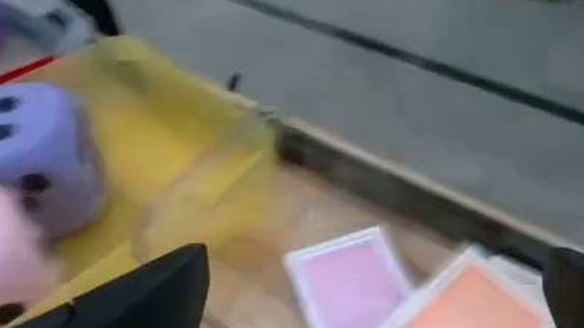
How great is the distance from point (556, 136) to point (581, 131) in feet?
0.335

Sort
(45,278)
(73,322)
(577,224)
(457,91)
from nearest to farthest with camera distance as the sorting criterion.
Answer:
(73,322), (45,278), (577,224), (457,91)

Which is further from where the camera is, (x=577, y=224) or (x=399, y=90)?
(x=399, y=90)

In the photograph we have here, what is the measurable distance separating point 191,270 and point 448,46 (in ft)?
6.979

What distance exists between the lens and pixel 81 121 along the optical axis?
32.3 centimetres

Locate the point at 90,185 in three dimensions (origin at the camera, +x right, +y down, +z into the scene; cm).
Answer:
(-12.7, 1.4, 32.0)

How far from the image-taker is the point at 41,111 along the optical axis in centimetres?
31.7

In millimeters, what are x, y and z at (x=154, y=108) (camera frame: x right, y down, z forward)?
(-120, -49, 444)

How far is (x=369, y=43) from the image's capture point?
2072mm

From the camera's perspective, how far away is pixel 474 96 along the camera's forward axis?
1807mm

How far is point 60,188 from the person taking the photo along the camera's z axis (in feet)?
1.005

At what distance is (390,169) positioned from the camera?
35.7 centimetres

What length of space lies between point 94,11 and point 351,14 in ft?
6.134

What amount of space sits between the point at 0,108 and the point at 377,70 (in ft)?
5.653

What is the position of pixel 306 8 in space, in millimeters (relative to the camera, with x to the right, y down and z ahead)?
(76, -727, 2301)

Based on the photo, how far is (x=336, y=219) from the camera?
13.86 inches

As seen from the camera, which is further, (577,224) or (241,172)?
(577,224)

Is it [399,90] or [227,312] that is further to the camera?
[399,90]

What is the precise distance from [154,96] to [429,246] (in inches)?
10.64

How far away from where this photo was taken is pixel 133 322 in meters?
0.077

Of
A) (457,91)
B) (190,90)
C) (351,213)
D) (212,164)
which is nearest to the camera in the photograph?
(212,164)

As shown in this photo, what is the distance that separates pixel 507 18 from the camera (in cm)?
220.0

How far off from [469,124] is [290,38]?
861mm
